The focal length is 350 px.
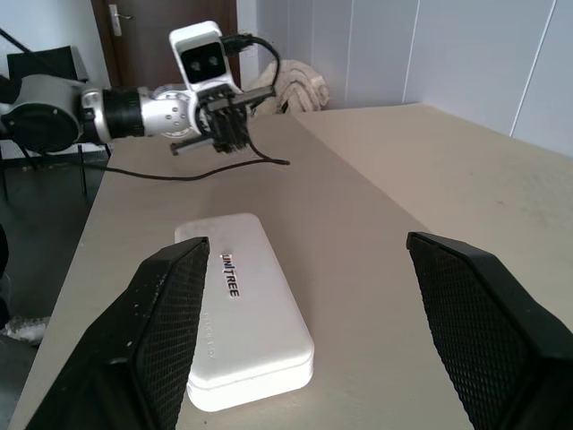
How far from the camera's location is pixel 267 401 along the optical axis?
23.7 centimetres

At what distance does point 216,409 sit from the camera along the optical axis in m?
0.233

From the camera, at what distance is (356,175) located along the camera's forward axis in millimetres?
552

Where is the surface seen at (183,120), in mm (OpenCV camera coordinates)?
(-114, -109, 413)

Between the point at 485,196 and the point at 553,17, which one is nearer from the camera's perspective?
the point at 485,196

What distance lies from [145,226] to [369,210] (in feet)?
0.912

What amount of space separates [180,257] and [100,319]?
0.022 meters

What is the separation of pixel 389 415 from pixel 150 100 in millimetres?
383

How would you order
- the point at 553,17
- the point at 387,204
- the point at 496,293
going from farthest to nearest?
the point at 553,17 → the point at 387,204 → the point at 496,293

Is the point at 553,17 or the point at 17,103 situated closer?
the point at 17,103

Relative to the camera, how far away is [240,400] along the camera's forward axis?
0.774ft

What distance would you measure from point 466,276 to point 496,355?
0.63 inches

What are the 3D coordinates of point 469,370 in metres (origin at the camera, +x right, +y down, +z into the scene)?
(0.038, 0.032, 0.071)

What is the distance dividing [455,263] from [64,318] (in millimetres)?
325

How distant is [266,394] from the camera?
0.786 feet

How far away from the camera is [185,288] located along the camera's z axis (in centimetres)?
8.0

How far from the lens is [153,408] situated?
0.201 feet

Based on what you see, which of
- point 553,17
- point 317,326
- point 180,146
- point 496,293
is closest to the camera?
point 496,293

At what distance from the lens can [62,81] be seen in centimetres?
38.2

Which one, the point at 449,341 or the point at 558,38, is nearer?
the point at 449,341

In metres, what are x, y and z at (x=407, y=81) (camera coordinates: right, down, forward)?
(0.364, -0.380, 1.016)

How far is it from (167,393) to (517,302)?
6.8 centimetres

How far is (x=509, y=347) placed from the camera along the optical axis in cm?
6.1
